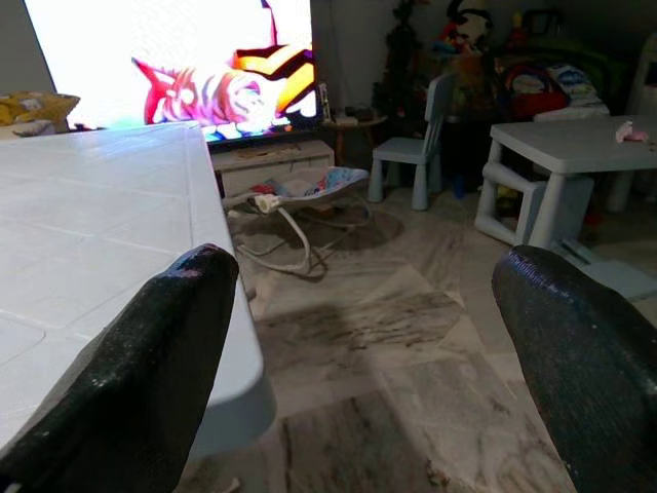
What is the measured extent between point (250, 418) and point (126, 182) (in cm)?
44.0

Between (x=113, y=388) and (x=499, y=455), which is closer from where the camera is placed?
(x=113, y=388)

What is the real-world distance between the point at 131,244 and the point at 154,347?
1.248 ft

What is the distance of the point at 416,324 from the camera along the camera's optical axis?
4.430ft

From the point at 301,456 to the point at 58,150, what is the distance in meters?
0.846

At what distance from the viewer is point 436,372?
1.179 meters

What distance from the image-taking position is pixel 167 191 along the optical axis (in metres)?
0.525

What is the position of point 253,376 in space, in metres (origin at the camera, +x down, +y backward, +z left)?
(0.080, -0.247, 0.044)

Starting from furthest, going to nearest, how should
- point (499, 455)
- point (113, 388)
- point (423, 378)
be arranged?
point (423, 378)
point (499, 455)
point (113, 388)

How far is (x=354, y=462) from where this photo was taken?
959 millimetres

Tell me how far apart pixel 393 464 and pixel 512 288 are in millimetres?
1002

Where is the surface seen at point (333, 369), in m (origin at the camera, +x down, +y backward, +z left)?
(0.370, -1.198, -0.015)

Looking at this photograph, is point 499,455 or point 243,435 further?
point 499,455

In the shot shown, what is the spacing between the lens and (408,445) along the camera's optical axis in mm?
992

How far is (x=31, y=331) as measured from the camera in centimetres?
29.9

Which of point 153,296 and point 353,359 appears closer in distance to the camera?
point 153,296

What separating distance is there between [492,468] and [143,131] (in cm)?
106.2

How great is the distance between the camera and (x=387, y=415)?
1.064m

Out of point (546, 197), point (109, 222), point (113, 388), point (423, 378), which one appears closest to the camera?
point (113, 388)

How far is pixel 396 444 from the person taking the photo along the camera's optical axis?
0.995 m

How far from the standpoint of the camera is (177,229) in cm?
42.8

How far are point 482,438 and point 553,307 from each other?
1.088 metres

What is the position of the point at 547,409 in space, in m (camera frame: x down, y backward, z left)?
(0.032, -0.078, -0.042)
